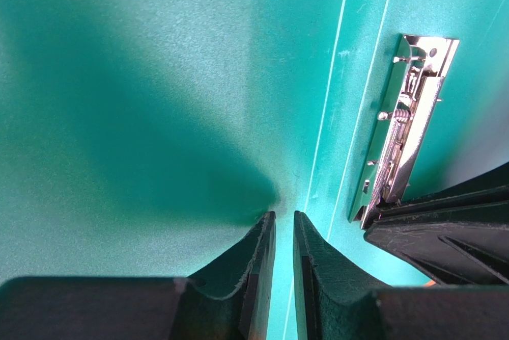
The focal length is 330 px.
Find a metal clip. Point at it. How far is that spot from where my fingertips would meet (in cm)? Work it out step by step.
Where the fingertips would meet: pixel (281, 221), depth ≈ 14.9 cm
Metal clip: pixel (422, 59), depth ≈ 14.7 cm
Forward = object depth - fingertip depth = 14.7 - 14.9 = -0.2 cm
Right of the fingertips ≈ 6.3 cm
Down from the fingertips ≈ -7.2 cm
Straight-line distance = √(forward² + right² + down²) = √((-0.2)² + 6.3² + (-7.2)²) = 9.6 cm
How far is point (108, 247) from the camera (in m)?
0.111
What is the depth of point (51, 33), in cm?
7.4
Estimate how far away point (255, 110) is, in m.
0.116
